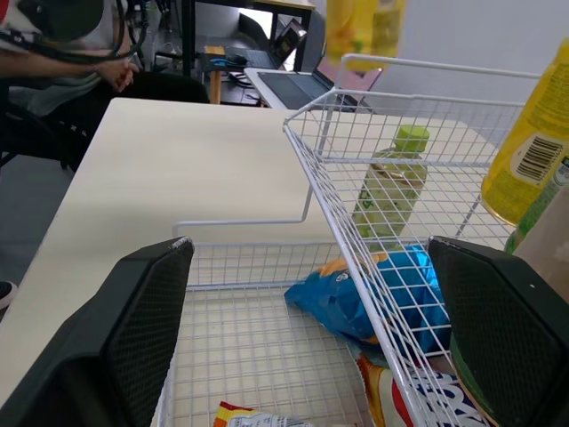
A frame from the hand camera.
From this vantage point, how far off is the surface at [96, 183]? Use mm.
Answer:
436 mm.
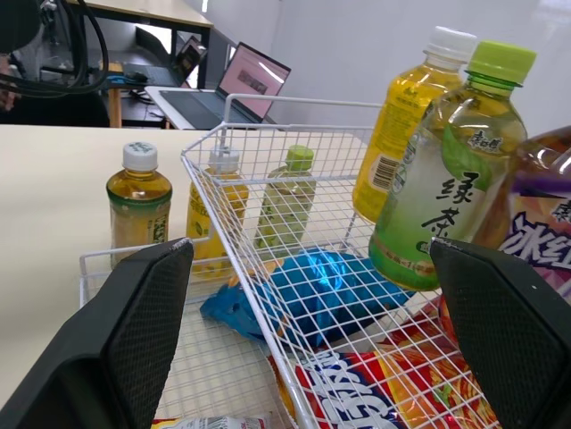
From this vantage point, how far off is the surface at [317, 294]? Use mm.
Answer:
284 mm.
